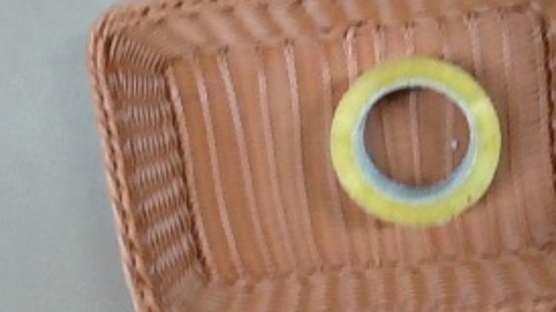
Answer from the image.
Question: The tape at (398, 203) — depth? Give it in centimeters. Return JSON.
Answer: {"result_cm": 53.8}

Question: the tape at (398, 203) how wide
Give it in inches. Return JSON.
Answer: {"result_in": 4.4}

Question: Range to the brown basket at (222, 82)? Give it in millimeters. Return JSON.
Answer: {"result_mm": 579}

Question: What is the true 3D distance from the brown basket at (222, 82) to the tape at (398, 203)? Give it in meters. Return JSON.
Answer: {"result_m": 0.161}

